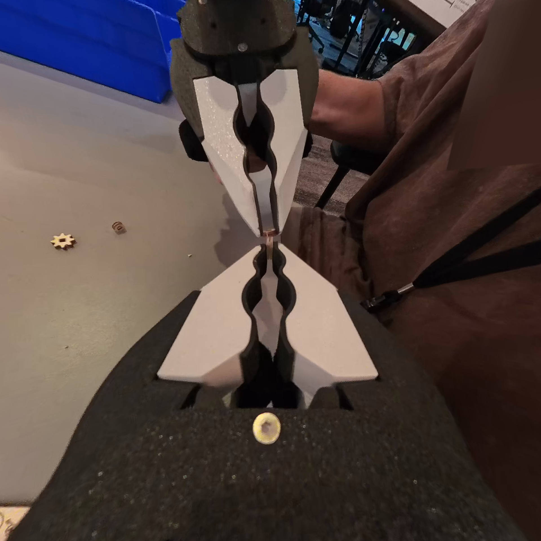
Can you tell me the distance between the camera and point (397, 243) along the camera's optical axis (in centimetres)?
22.6

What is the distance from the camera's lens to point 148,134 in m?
0.30

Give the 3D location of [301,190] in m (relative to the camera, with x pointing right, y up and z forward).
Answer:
(0.200, 0.511, 1.446)

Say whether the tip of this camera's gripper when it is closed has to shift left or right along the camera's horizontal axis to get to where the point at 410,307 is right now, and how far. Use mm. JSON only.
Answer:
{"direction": "right", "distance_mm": 122}

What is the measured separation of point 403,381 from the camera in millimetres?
63

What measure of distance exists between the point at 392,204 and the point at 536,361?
0.557 feet

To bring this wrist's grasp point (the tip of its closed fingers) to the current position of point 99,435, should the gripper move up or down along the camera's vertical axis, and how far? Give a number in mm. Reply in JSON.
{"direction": "down", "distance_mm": 52}

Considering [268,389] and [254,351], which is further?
[268,389]

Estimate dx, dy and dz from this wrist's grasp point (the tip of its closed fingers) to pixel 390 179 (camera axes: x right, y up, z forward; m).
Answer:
(0.138, 0.091, 0.109)

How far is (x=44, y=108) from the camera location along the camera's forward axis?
0.872 ft

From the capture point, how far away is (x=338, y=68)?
2937 mm

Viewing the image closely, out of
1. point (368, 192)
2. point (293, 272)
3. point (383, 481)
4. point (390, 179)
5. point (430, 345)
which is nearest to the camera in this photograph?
point (383, 481)

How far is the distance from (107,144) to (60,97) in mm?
101

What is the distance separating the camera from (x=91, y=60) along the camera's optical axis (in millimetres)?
298

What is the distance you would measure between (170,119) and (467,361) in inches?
17.15

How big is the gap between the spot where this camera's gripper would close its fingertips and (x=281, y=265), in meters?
0.04

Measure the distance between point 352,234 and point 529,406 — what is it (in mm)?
235

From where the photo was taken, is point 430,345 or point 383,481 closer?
point 383,481

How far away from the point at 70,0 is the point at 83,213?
0.25m

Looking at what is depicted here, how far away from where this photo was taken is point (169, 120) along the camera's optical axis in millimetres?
329

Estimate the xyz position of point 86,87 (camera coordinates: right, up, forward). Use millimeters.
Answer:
(-250, 249, 309)

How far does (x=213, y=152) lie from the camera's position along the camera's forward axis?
134 mm

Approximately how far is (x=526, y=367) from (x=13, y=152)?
443mm

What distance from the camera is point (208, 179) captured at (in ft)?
0.95

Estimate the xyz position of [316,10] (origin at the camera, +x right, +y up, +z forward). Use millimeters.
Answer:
(629, 3556, 3099)

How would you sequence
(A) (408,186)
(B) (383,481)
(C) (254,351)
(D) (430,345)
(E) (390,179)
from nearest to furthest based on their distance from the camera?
(B) (383,481) < (C) (254,351) < (D) (430,345) < (A) (408,186) < (E) (390,179)

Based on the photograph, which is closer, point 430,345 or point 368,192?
point 430,345
